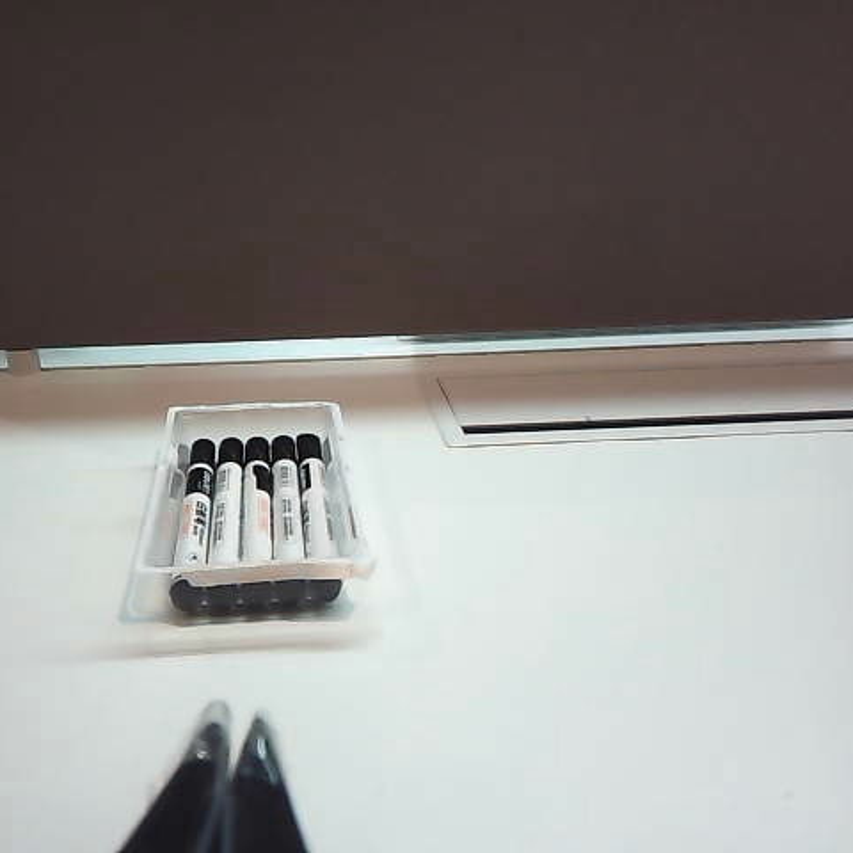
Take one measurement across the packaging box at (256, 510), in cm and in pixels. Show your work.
Physical size ≈ 10.4 cm
Opposite edges: (145, 514), (356, 508)
Size in pixels = √((356 - 145)² + (514 - 508)²) = 211 px
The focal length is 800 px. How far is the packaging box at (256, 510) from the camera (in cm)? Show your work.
Depth = focal length · physical size / size in pixels = 800 · 10.4 / 211 = 39.4 cm
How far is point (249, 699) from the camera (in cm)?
31.8
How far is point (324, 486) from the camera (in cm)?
43.6
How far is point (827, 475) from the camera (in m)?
0.466
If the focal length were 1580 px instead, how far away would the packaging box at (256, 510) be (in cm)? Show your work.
Depth = focal length · physical size / size in pixels = 1580 · 10.4 / 211 = 77.9 cm
